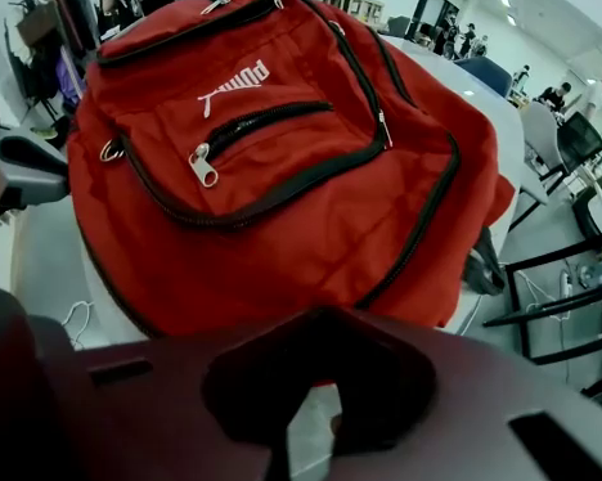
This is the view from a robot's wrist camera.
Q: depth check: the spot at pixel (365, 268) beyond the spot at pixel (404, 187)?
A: no
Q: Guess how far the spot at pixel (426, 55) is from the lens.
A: 17.0 inches
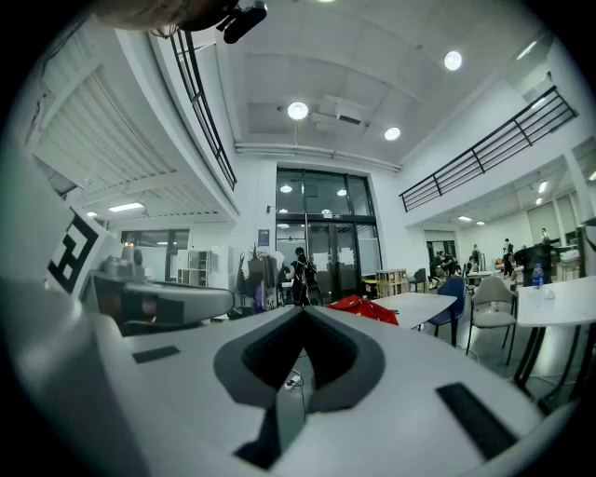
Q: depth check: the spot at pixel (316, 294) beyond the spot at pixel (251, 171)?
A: no
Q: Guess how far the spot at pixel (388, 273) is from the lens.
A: 110.2 inches
